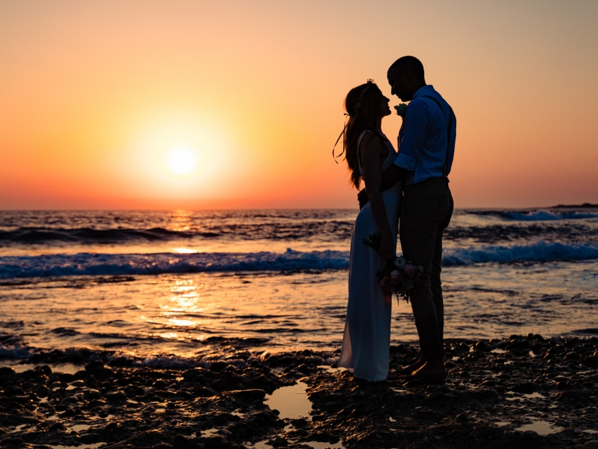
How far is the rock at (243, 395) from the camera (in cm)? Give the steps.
Edges: (225, 393), (266, 393)
Actual size ≈ 30.3 cm
Size in the image = 266 − 225 = 41 px
Focal length ≈ 550 px
Distance from the camera = focal length × actual size ÷ size in the image = 550 × 30.3 ÷ 41 = 406.5 cm
